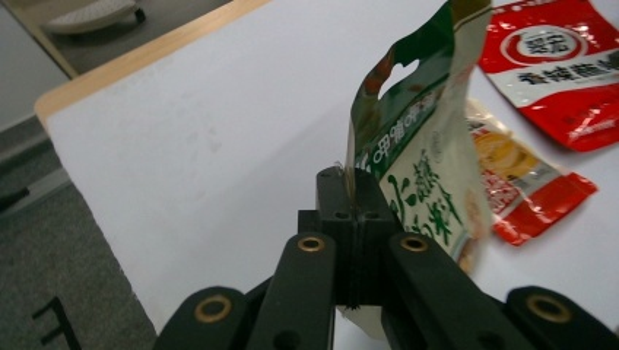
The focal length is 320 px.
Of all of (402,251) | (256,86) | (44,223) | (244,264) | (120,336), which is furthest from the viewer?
(44,223)

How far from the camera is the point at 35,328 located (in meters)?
0.82

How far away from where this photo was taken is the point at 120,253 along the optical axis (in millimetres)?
248

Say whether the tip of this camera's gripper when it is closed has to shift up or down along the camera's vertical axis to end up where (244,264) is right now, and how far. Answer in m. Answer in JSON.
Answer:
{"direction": "down", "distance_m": 0.068}

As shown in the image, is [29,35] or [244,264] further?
[29,35]

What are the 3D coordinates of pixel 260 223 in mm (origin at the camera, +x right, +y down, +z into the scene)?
(-48, 47, 306)

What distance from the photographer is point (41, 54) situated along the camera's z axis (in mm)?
1110

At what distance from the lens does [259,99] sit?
45.4 cm

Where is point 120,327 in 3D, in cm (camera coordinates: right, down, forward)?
(-51.0, 41.1, 84.6)

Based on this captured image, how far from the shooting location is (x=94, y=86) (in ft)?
1.38

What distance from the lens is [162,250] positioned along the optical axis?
25.9 centimetres

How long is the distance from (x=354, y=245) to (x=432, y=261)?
0.070 feet

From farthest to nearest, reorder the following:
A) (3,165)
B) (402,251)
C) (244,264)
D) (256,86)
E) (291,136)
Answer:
1. (3,165)
2. (256,86)
3. (291,136)
4. (244,264)
5. (402,251)

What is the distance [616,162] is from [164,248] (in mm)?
426

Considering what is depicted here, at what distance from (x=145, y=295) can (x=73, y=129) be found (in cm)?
22.9

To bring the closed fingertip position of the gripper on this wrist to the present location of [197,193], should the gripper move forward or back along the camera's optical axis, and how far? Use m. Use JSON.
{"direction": "forward", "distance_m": 0.204}

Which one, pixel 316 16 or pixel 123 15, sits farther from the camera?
pixel 123 15

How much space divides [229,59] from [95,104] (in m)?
0.20

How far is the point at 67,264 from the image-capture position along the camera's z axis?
0.95 metres

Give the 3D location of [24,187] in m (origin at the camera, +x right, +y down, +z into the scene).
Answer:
(-0.987, 0.043, 1.086)

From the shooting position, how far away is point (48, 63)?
1139 mm

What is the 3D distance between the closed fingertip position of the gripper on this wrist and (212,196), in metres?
0.23

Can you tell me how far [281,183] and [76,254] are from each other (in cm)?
95.7

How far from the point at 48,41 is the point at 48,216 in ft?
2.01

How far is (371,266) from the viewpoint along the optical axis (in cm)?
8.3

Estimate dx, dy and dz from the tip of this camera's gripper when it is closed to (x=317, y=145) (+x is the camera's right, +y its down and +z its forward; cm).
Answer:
(0.0, -4.6, 30.1)

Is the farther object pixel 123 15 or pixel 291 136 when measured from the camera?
pixel 123 15
